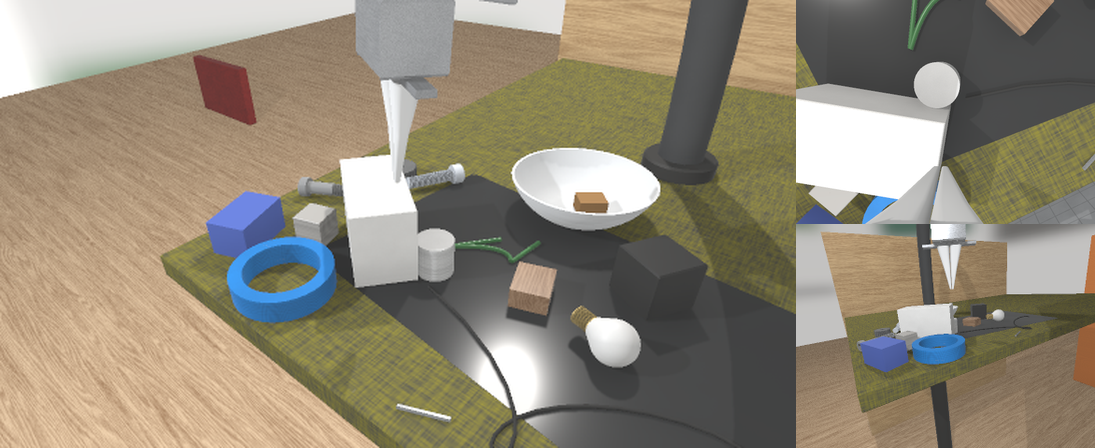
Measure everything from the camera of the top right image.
From where this photo was taken, how far away is the cylinder at <937, 85>? [mm] Tell me briefly. The cylinder at <937, 85> appears at a camera distance of 221 millimetres.
From where this photo was taken, how far away is the spot at pixel <843, 163>? [mm] Tell me briefly. The spot at pixel <843, 163> appears at a camera distance of 193 millimetres.
From where this photo was taken, how far away is the box at <854, 138>? [mm] Tell me briefly. The box at <854, 138> appears at a camera distance of 189 millimetres.
From where this photo was taken, how far away is the spot at pixel <1085, 122>? [mm] Tell me briefly. The spot at pixel <1085, 122> appears at a camera distance of 256 millimetres.
